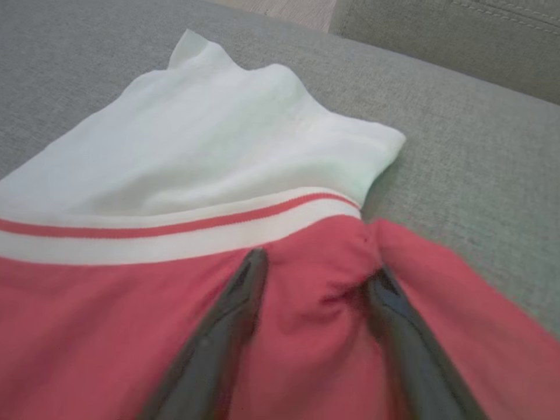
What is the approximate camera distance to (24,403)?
83 millimetres

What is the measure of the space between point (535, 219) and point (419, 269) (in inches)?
2.29

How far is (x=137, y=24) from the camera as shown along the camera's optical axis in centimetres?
19.2

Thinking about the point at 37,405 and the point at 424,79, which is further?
the point at 424,79

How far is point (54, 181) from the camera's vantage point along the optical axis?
0.427 ft

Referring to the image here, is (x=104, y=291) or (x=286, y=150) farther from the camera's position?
(x=286, y=150)

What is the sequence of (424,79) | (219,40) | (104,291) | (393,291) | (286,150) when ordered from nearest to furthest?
(393,291) → (104,291) → (286,150) → (424,79) → (219,40)

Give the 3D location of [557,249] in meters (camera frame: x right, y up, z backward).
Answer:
(0.104, -0.015, -0.096)

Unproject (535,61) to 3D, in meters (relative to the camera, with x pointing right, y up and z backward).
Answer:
(0.207, 0.122, -0.218)

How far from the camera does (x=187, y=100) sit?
15.0 cm

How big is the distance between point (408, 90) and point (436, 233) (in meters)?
0.080

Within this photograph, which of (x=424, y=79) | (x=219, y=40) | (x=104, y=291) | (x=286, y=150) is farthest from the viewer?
(x=219, y=40)

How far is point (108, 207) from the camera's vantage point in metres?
0.119

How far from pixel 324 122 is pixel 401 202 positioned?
0.171ft

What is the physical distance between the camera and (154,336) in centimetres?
9.1

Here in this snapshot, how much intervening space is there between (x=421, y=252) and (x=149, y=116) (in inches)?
5.34

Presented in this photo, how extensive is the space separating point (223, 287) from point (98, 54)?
0.163m

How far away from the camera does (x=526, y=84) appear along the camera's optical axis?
0.747 ft

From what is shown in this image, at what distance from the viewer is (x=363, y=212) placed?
4.45 inches

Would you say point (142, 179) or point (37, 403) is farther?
point (142, 179)

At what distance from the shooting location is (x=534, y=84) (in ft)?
0.738

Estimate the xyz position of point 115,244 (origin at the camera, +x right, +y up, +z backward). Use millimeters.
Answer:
(-62, -13, -113)

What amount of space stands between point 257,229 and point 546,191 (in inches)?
4.72
